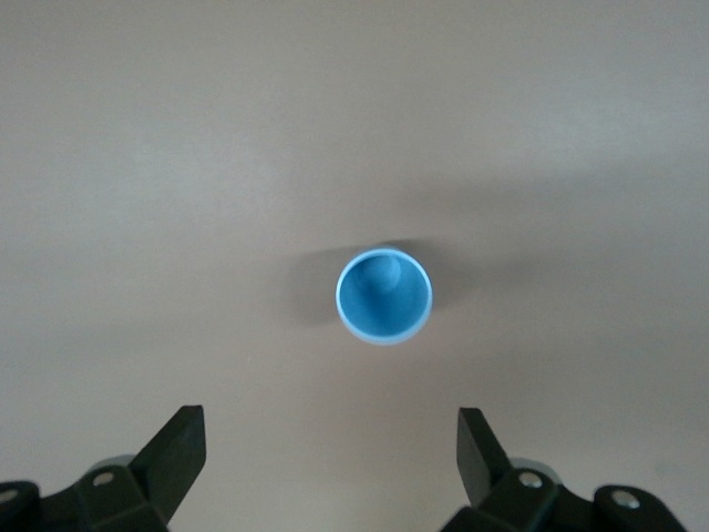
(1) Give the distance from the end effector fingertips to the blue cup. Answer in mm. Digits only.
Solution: 287
